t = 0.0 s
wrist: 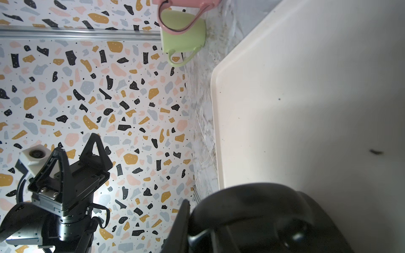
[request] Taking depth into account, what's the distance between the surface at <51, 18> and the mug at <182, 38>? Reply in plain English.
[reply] I'd say 593 mm.
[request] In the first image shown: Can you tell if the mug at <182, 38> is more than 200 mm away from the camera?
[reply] Yes.
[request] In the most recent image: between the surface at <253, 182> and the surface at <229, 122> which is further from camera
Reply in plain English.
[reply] The surface at <229, 122>, I'd say.
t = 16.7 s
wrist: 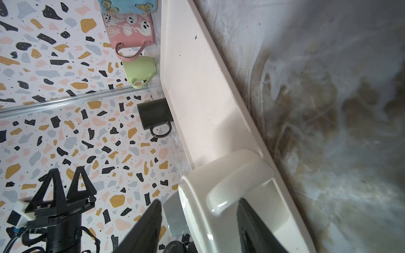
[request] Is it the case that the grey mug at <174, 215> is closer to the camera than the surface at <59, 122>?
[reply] Yes.
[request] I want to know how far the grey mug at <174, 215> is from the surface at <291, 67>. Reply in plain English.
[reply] It comes to 264 mm.
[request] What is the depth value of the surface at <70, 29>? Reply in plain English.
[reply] Roughly 503 mm.
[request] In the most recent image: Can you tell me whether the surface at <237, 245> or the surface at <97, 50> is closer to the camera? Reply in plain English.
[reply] Going with the surface at <237, 245>.
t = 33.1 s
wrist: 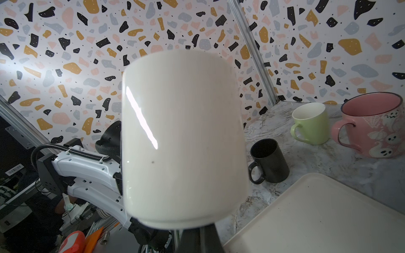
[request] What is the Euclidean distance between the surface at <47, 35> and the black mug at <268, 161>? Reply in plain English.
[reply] 918 mm
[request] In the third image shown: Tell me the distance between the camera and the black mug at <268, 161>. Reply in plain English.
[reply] I'd estimate 389 mm.
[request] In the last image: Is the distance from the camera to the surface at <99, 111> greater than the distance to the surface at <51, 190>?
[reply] Yes.
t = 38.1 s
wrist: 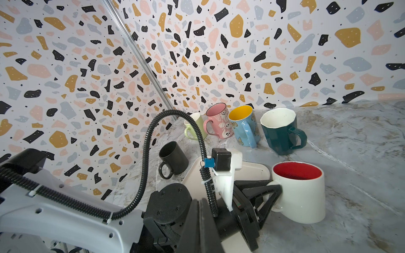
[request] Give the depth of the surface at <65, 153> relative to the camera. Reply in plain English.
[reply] Approximately 616 mm.
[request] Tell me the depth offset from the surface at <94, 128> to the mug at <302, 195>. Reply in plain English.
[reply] -452 mm, approximately.
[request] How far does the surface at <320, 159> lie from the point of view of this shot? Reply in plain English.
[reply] 359 mm.
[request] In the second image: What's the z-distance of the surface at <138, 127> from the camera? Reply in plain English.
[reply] 824 mm, roughly.
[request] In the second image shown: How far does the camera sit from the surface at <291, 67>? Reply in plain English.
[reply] The surface at <291, 67> sits about 98 mm away.
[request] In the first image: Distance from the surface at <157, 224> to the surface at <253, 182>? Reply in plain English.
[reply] Approximately 739 mm.
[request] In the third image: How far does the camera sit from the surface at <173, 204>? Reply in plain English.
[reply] I'd say 64 mm.
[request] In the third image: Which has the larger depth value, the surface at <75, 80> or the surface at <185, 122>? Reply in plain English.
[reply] The surface at <75, 80> sits farther back.
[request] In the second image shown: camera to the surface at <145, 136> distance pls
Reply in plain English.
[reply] 817 mm, roughly.
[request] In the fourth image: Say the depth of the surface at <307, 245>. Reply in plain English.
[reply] Its depth is about 258 mm.
